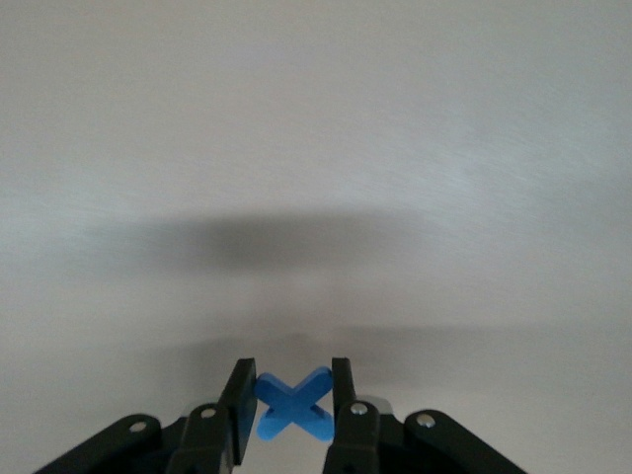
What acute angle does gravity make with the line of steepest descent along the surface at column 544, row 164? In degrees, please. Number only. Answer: 90
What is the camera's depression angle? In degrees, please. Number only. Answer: 84
